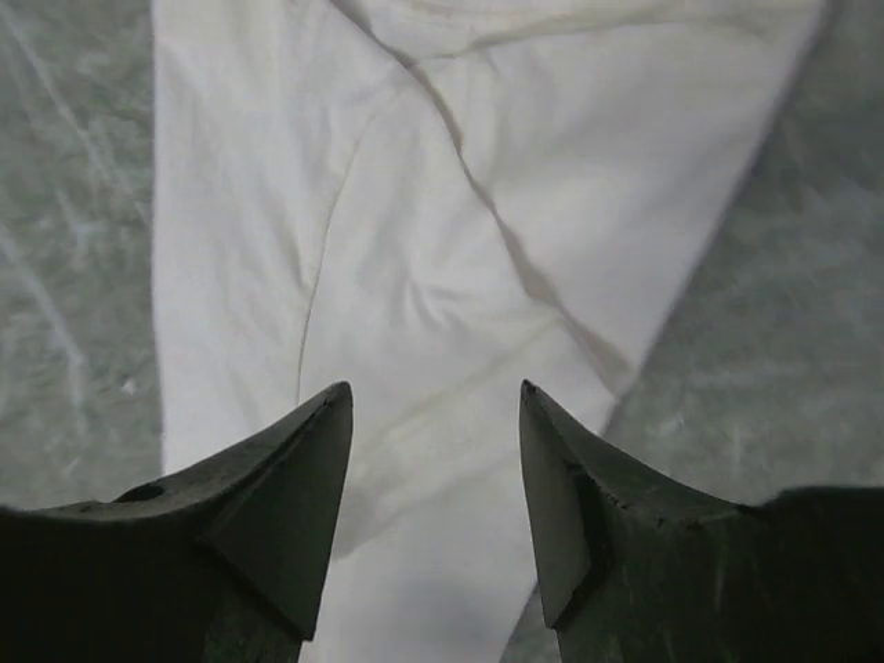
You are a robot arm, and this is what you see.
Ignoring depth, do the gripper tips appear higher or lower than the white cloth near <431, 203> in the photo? Lower
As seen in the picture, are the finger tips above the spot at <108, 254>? No
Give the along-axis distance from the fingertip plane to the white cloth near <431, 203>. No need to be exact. About 10 cm
